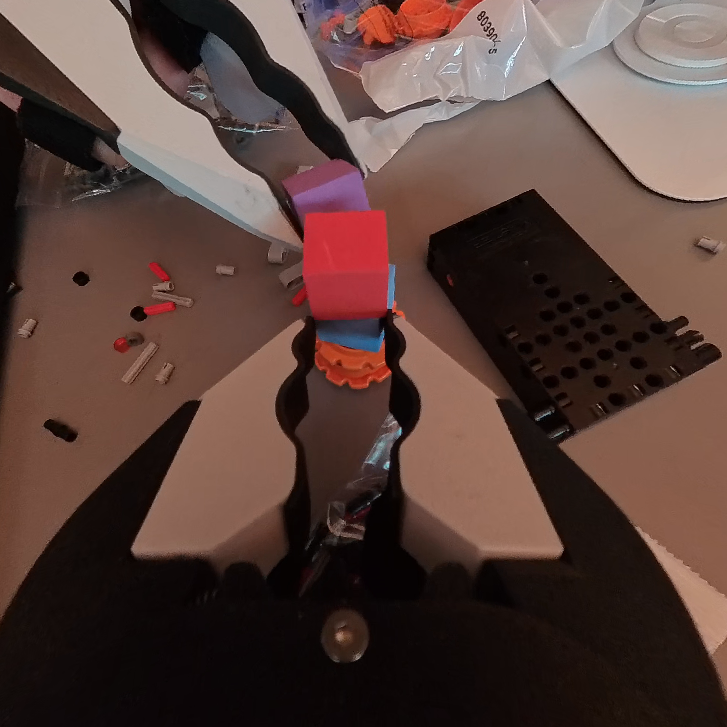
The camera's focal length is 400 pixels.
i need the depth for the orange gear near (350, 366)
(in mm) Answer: 165 millimetres
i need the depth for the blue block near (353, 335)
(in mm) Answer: 145 millimetres
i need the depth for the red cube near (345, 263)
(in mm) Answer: 116 millimetres
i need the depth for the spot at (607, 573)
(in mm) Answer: 62 millimetres
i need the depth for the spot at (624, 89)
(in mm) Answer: 246 millimetres
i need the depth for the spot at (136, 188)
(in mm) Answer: 253 millimetres
